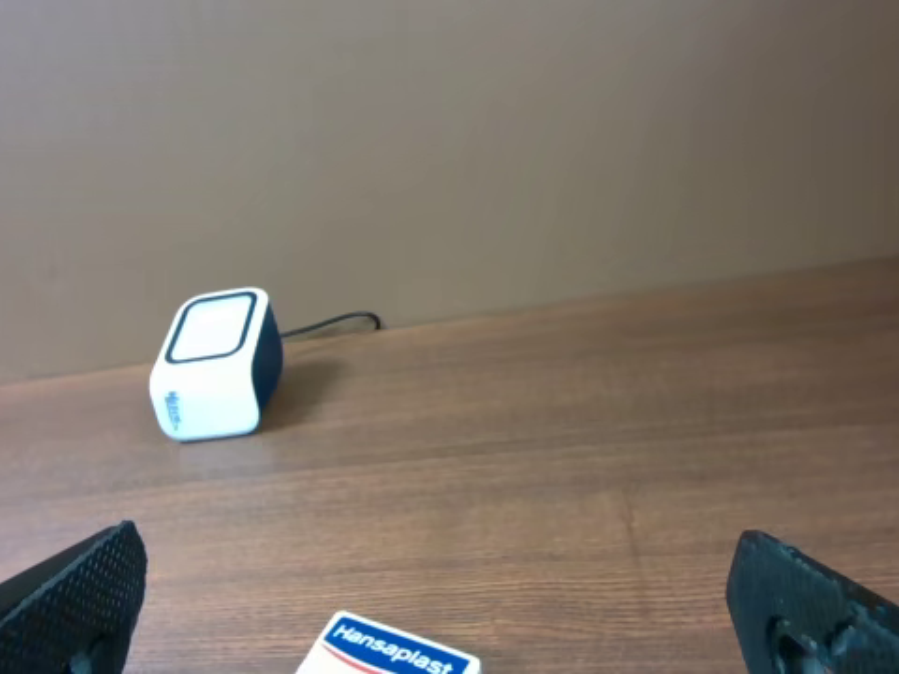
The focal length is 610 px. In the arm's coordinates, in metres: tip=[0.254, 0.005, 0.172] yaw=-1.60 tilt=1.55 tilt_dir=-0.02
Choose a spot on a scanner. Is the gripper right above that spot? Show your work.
Scanner: pixel (214, 366)
Going straight down, the gripper lands: below the image
Offset right in the image ≈ -0.209 m
Offset up in the image ≈ 0.357 m
Image right, in the arm's axes = (cos(yaw), sin(yaw)) = (cos(-1.60), sin(-1.60)) = (-0.029, -1.000)
Image up, in the arm's axes = (-sin(yaw), cos(yaw)) = (1.000, -0.029)
Move = offset right · image right + offset up · image up = -0.209 · (-0.029, -1.000) + 0.357 · (1.000, -0.029) = (0.363, 0.199) m
New position = tip + move = (0.254, 0.005) + (0.363, 0.199) = (0.617, 0.204) m
Distance to move = √(0.363² + 0.199²) = 0.414 m
Lined up (within 0.02 m)? 0.414 ≥ 0.02, so no
